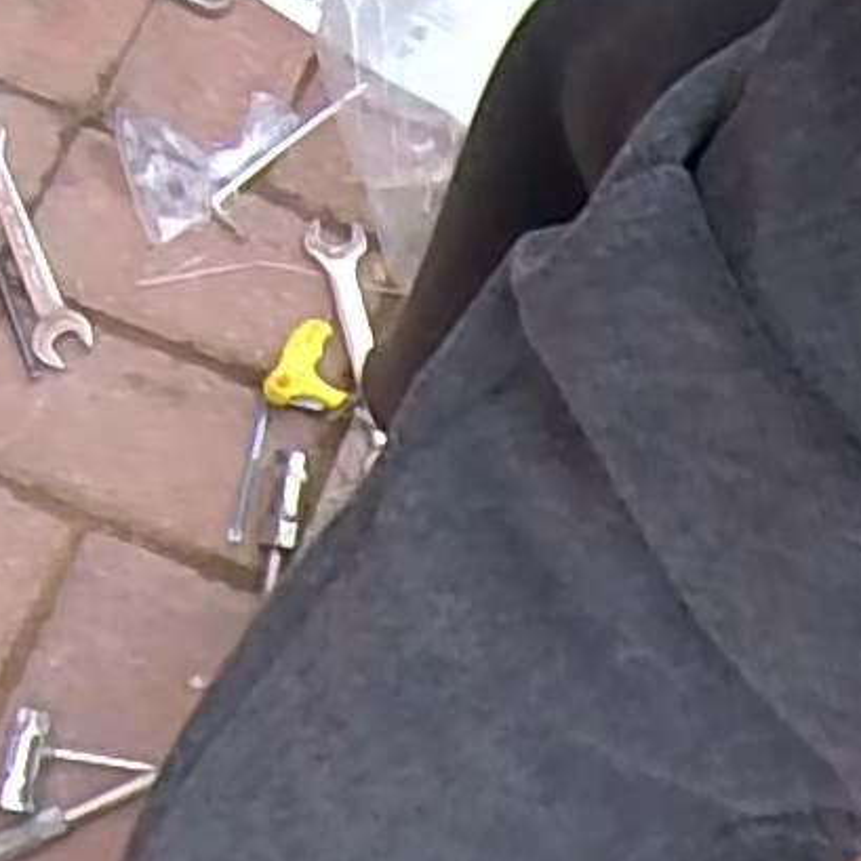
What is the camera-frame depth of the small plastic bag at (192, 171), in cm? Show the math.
Edges: (115, 147), (299, 121)
Physical size across the line of sight: about 10.0 cm
Apparent size = sqrt((299 - 115)^2 + (147 - 121)^2) = 186 px
Focal length: about 1350 px
Depth = focal length * physical size / apparent size = 1350 * 10.0 / 186 = 72.6 cm
